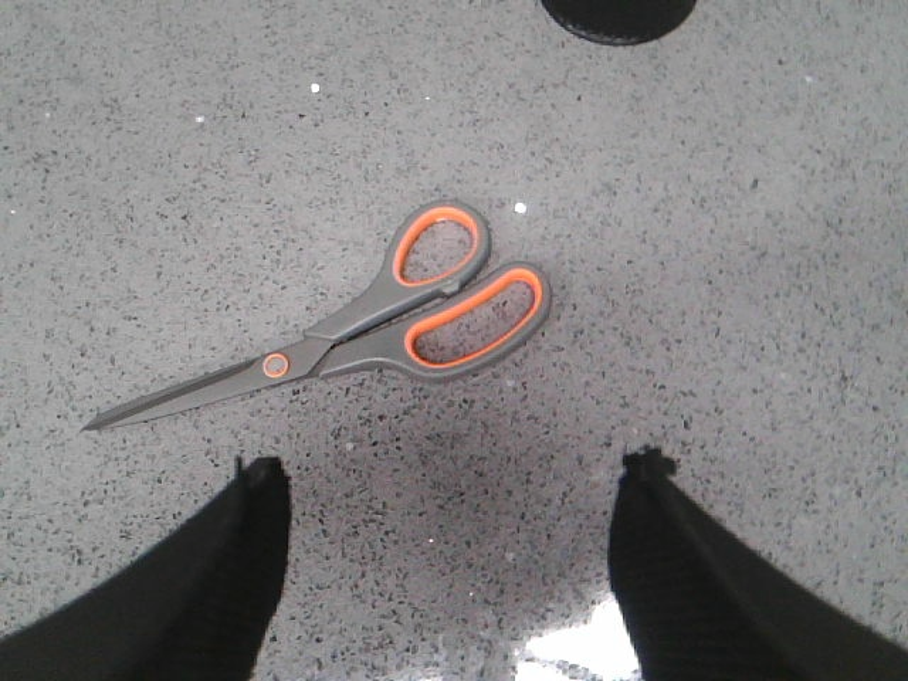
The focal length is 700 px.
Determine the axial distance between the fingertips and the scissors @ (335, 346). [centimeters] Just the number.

17.6

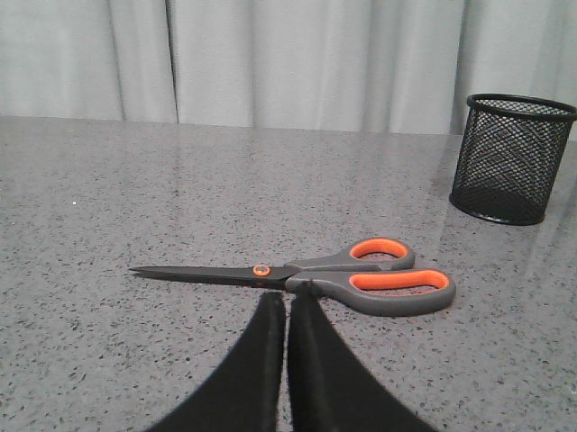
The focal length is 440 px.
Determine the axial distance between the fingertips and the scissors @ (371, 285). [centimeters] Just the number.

14.2

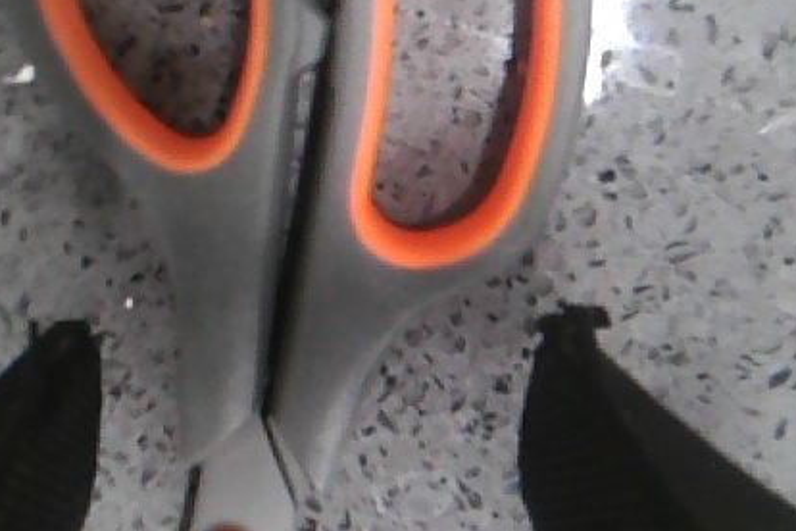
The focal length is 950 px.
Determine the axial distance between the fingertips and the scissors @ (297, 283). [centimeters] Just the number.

2.0

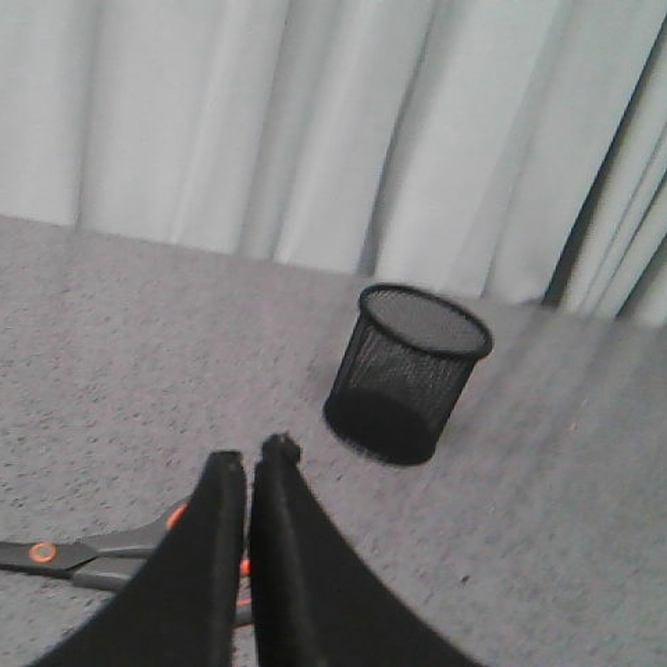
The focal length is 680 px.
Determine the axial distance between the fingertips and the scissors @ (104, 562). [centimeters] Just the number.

16.5

